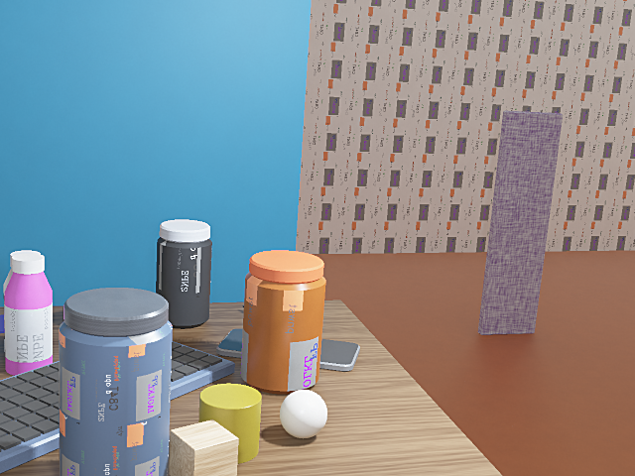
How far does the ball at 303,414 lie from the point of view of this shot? 78.0 centimeters
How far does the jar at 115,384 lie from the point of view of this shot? 64.2 centimeters
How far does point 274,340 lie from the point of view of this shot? 87.4 centimeters
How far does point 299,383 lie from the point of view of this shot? 89.0 centimeters
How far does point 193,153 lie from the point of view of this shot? 141.3 centimeters
